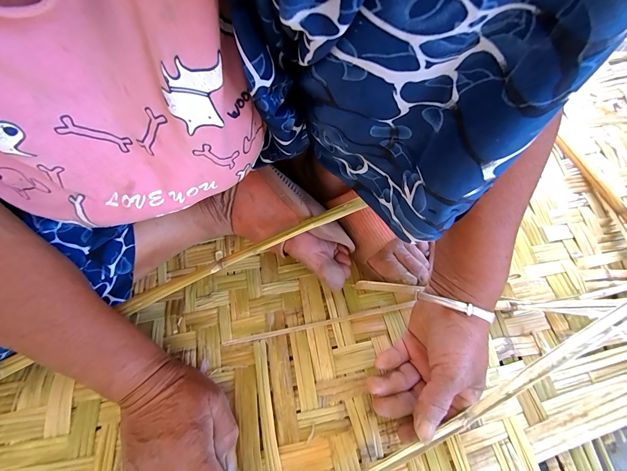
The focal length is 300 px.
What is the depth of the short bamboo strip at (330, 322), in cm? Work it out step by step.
Endpoints: (223, 344), (414, 303)
Physical size: about 21.2 cm
Size in pixels = sqrt((414 - 223)^2 + (344 - 303)^2) = 195 px
Distance from the camera = focal length * physical size / size in pixels = 300 * 21.2 / 195 = 32.6 cm
